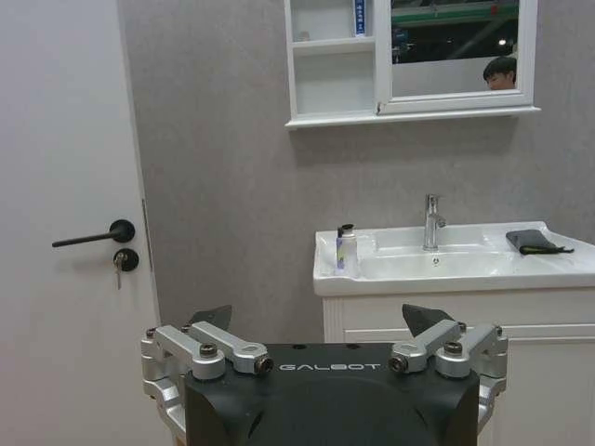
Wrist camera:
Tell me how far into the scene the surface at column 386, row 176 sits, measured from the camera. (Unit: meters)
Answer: 1.309m
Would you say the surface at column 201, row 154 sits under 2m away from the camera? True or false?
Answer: True
